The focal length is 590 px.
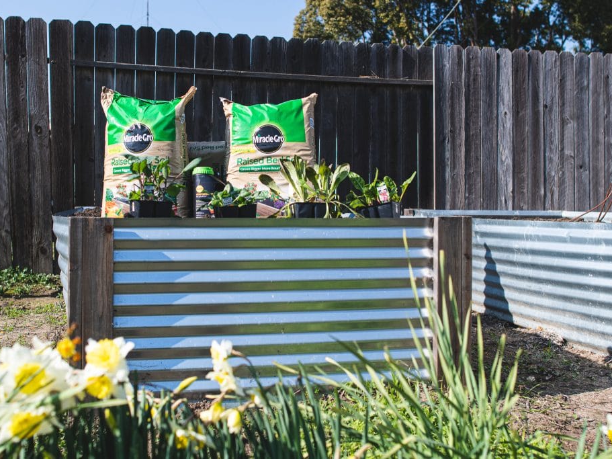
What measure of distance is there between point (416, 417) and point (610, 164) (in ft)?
15.6

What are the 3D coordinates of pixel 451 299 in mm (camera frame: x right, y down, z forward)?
(225, 108, 917)

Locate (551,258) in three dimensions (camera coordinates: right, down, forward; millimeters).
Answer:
(1155, 136, 2802)

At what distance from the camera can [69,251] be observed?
1538 millimetres

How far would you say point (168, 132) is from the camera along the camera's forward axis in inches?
97.2

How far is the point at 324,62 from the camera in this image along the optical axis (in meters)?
4.48

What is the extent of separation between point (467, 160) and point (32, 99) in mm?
3263

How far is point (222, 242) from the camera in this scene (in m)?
1.65

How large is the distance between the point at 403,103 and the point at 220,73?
4.78 feet

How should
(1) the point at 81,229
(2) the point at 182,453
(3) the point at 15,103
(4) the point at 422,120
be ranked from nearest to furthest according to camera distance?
(2) the point at 182,453 → (1) the point at 81,229 → (3) the point at 15,103 → (4) the point at 422,120

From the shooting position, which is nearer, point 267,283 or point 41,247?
point 267,283

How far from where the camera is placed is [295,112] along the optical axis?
2.83m

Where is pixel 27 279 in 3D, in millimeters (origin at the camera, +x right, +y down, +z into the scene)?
(-1828, 326, 3829)

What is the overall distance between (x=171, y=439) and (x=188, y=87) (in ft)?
12.4

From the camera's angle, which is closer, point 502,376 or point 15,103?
point 502,376

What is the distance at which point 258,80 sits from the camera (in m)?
4.34

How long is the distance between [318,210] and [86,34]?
2806 millimetres

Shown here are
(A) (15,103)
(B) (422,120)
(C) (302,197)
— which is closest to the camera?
(C) (302,197)

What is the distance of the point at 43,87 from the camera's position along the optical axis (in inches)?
154

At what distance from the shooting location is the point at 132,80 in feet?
13.5

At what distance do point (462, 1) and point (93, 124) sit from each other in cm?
1555

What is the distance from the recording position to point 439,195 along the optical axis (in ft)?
15.5

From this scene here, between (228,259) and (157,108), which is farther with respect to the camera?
(157,108)
